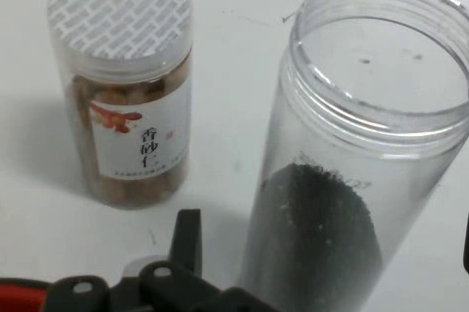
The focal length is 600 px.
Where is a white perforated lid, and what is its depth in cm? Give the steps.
Position in the image: (119, 17)
Edges: (48, 22), (191, 22)
Size in the image = 191 - 48 = 143 px
Actual size ≈ 6.1 cm
Depth = focal length × actual size / size in the image = 600 × 6.1 / 143 = 25.6 cm
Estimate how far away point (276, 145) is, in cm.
20.6
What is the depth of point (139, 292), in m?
0.137
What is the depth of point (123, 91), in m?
0.265
